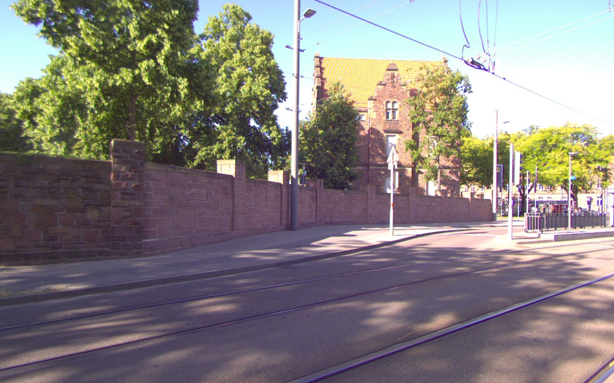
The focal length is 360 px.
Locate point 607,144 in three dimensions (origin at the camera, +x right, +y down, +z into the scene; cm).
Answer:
(3881, -582, 4837)

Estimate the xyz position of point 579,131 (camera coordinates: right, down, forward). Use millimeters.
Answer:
(37011, -7731, 50794)

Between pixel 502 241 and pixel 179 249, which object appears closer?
pixel 179 249

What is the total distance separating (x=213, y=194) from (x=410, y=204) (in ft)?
63.7

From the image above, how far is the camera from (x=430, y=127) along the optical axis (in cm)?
3994

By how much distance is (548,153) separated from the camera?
161 feet

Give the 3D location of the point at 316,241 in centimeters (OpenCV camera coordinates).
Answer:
(32, 166, 1252)

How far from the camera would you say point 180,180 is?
34.0 ft

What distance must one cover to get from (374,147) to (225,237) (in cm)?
3396

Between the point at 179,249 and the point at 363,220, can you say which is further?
the point at 363,220

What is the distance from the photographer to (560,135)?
50783 mm

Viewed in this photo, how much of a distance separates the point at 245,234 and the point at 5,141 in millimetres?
66229

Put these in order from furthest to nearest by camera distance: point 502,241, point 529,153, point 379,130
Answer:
point 529,153 > point 379,130 > point 502,241

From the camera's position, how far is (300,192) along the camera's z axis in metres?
19.2

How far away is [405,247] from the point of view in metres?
12.5

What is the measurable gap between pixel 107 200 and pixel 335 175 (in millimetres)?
17945

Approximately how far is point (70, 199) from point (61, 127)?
8.37 m

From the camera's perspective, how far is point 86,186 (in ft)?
27.6

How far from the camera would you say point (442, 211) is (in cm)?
3098

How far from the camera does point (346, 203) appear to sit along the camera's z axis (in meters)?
23.2

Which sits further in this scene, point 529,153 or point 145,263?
point 529,153

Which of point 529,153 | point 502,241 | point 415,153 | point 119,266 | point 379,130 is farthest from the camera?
point 529,153

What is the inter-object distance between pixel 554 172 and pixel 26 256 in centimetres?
5424
